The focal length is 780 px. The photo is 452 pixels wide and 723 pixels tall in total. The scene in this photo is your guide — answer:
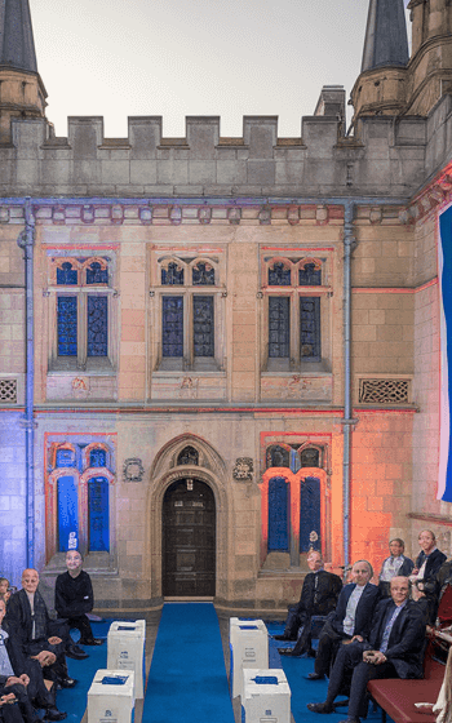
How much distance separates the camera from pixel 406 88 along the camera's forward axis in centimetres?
1937

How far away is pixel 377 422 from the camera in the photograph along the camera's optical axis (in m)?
14.1

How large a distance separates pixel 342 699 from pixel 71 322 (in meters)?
8.27

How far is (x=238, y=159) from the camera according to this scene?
14379 mm

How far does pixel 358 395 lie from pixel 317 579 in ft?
13.7

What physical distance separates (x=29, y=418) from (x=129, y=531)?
267 cm

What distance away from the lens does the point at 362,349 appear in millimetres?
14265

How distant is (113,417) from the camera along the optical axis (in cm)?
1379

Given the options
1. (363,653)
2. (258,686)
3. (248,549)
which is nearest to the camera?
(258,686)

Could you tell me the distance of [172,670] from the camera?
974 centimetres

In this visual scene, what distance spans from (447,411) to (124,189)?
22.0 feet

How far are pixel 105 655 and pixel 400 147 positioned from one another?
9.98m

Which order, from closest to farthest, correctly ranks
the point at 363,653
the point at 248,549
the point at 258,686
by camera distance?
the point at 258,686
the point at 363,653
the point at 248,549

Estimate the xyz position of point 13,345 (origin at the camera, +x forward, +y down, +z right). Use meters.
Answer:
(13.90, -0.25, -3.80)

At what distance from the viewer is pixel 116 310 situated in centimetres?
1410

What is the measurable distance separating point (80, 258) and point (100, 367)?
1.97 m

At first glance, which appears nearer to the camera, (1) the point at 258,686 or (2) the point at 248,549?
(1) the point at 258,686

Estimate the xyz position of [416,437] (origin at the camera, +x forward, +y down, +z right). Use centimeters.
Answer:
(1398, 138, 333)

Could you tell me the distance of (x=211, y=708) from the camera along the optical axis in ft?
27.2

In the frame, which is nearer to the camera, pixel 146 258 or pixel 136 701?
pixel 136 701

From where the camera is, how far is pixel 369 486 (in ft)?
45.7

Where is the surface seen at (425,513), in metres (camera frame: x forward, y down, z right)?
(13.11, 2.57, 3.32)

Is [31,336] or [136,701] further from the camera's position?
[31,336]
